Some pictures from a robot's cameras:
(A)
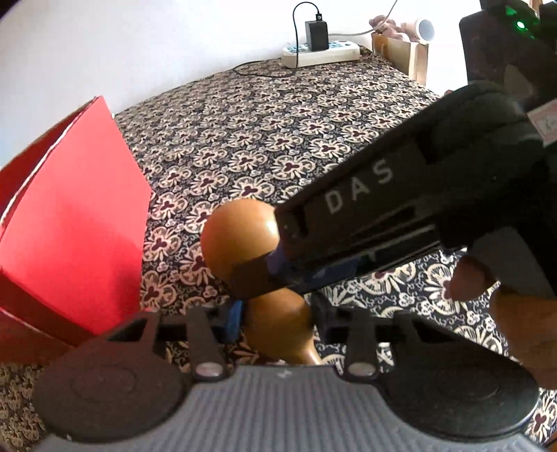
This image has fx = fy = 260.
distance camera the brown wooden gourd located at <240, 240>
The depth is 132 mm.
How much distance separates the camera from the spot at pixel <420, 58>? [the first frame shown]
The depth is 394 mm.
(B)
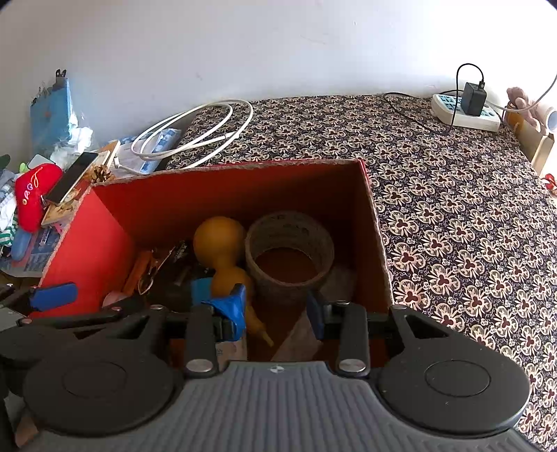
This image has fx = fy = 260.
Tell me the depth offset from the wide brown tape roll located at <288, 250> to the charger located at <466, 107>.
The charger located at <466, 107> sits 93 mm further back.
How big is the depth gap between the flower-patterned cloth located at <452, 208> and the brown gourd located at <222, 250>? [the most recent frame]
My estimate is 70 mm.
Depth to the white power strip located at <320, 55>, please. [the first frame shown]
That's 437 mm.
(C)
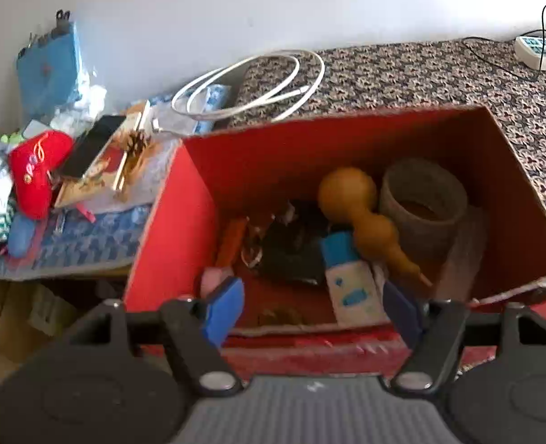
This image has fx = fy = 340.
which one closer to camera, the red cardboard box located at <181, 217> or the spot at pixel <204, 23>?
The red cardboard box located at <181, 217> is closer to the camera.
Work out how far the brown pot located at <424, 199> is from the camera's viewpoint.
It's about 327 mm away.
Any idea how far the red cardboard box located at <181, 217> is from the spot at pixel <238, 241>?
Somewhere around 83 mm.
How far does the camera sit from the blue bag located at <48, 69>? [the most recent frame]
Depth: 591 mm.
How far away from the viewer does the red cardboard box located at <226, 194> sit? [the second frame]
About 239 mm.
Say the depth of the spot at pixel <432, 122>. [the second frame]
The camera is 439 mm from the spot at pixel <432, 122>.
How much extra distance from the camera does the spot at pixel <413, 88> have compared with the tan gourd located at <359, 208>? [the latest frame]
Just about 184 mm.
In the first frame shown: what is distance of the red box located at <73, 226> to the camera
About 119 mm.
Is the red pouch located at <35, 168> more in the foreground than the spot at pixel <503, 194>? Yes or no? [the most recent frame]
no
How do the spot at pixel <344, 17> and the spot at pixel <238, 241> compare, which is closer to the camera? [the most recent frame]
It's the spot at pixel <238, 241>.
